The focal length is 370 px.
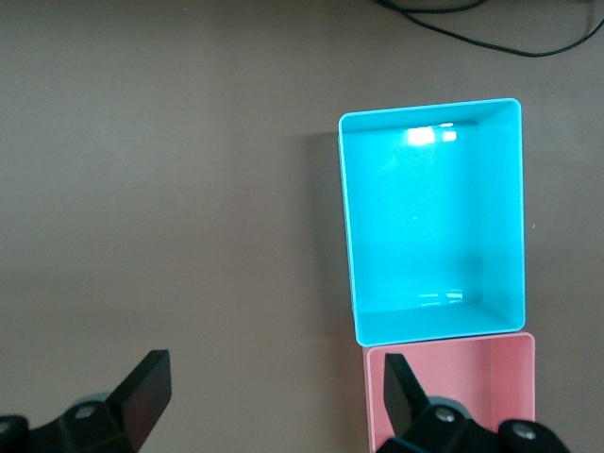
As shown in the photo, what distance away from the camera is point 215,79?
1.870ft

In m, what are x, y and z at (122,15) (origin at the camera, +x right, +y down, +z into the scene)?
(-0.281, -0.328, 0.558)

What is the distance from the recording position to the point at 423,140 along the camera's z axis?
0.58 metres

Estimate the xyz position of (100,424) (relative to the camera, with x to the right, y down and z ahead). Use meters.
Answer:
(-0.057, 0.055, 0.102)

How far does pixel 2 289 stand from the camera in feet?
1.96

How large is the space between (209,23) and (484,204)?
51.8cm

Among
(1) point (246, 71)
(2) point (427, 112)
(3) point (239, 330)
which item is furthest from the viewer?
(3) point (239, 330)

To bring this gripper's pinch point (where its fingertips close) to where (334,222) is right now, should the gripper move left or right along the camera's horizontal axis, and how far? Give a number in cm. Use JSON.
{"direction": "right", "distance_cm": 6.0}

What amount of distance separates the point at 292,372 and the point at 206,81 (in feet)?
1.63

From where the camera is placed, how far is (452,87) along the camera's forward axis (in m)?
0.58

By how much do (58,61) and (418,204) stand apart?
2.002 ft

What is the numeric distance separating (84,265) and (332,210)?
0.42m

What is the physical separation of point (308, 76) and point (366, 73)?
9.2 centimetres

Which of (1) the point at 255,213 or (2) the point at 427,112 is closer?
(2) the point at 427,112

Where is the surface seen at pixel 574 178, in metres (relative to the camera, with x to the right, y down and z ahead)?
(0.443, -0.081, 0.593)

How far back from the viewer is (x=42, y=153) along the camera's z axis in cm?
57.7

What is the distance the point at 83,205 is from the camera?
58.7 cm

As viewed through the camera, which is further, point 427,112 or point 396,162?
point 396,162

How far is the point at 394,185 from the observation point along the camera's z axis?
59.1 cm

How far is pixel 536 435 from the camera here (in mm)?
93

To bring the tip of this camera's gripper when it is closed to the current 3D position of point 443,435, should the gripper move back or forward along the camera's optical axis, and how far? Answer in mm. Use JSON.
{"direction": "back", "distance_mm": 68}

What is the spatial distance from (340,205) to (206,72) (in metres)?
0.30

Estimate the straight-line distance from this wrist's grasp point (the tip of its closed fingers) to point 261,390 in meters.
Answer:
0.51

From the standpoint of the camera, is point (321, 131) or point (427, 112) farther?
point (321, 131)

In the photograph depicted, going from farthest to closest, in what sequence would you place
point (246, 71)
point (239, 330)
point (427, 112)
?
1. point (239, 330)
2. point (246, 71)
3. point (427, 112)

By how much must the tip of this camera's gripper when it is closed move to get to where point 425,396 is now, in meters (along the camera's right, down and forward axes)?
(0.049, -0.006, -0.048)

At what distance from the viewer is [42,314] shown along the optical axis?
603 millimetres
